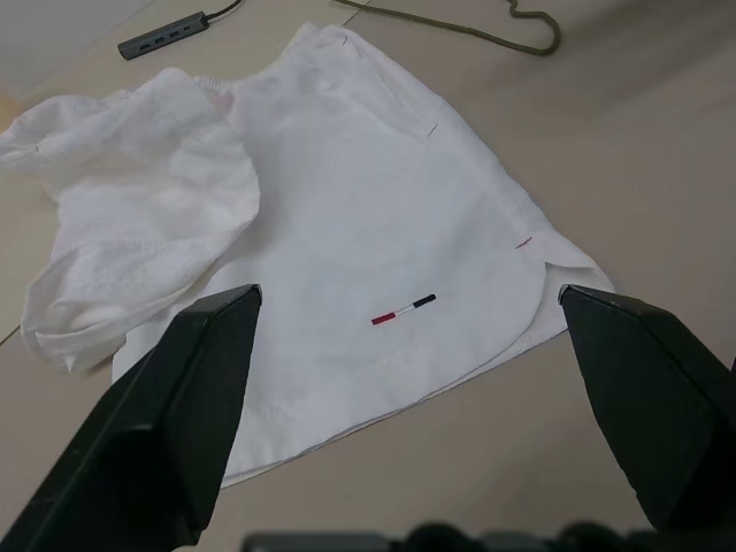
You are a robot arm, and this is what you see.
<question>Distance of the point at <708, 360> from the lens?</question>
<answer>I'd say 6.7 centimeters.</answer>
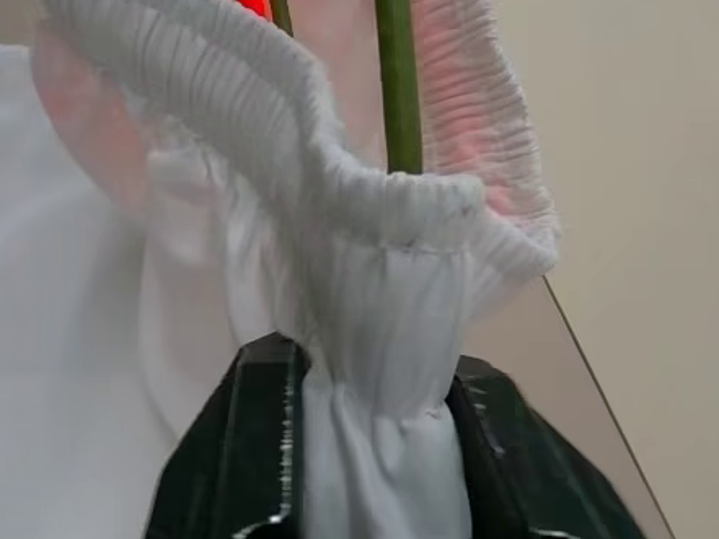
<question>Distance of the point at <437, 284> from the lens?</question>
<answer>I'd say 6.5 centimeters.</answer>
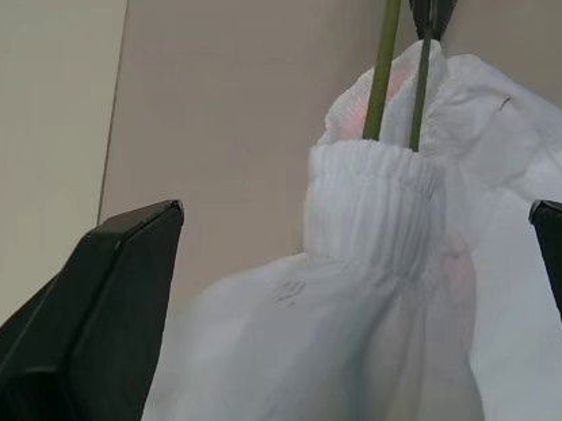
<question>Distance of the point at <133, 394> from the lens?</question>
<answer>I'd say 7.7 centimeters.</answer>
